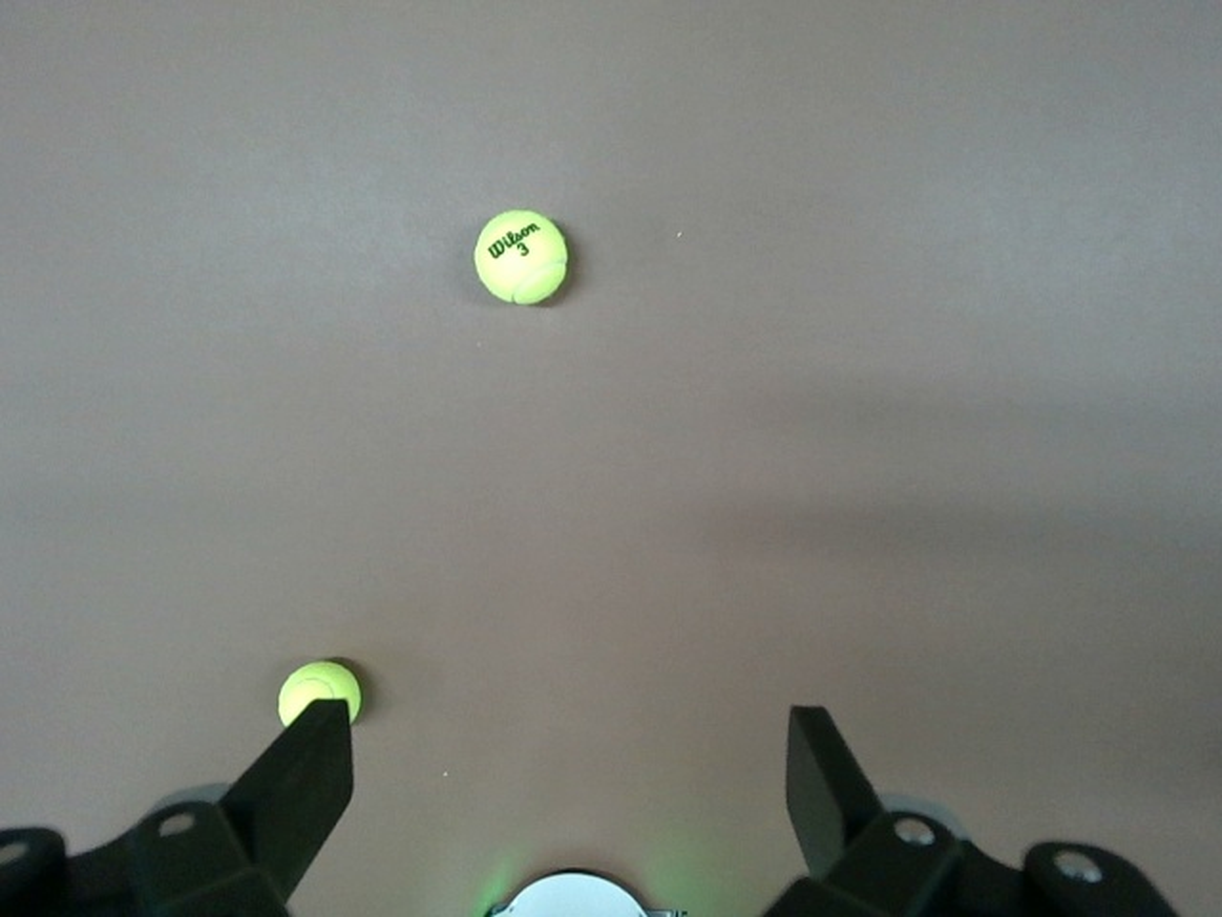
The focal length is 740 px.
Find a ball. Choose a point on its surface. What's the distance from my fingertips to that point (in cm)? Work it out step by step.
Where the fingertips would meet: at (570, 746), depth ≈ 16.4 cm
Ball: at (520, 249), depth ≈ 52.9 cm
Ahead = object depth − fingertip depth = 52.9 − 16.4 = 36.5 cm
Right of the fingertips ≈ -5.9 cm
Down from the fingertips ≈ -21.8 cm
Total distance = √(ahead² + right² + down²) = √(36.5² + (-5.9)² + (-21.8)²) = 42.9 cm
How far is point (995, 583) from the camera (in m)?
0.64
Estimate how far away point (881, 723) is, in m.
0.67
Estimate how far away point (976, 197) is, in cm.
57.0
